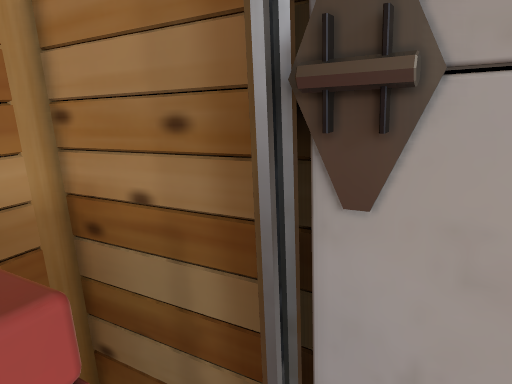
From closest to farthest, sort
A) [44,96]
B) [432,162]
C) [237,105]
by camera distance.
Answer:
[432,162] < [237,105] < [44,96]

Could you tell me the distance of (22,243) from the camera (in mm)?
525

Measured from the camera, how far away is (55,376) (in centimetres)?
17.7

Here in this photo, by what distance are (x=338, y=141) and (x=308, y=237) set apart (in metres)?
0.126

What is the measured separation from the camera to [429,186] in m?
0.255

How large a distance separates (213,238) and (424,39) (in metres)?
0.299

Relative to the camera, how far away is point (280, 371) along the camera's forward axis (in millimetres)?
338

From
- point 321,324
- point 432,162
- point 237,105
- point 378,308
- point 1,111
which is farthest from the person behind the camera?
point 1,111

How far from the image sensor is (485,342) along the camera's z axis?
0.854 feet

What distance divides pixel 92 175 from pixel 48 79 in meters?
0.152

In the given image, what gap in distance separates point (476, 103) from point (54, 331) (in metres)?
0.269

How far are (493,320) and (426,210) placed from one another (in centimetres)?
8.8

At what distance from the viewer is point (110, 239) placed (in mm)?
541

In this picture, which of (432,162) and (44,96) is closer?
(432,162)

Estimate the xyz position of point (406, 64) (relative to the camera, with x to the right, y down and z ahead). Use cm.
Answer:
(9.1, -7.8, 22.3)

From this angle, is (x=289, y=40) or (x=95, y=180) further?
(x=95, y=180)

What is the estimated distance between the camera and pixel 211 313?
46.8cm

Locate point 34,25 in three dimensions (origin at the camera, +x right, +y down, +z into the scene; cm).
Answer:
(-31.0, -23.3, 51.5)

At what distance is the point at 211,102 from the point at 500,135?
265 mm

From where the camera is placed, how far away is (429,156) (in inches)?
9.87

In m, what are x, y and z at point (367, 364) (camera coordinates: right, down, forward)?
(0.095, 0.147, 0.313)

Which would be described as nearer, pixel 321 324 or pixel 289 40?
pixel 289 40

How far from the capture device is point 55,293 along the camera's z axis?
17.9cm
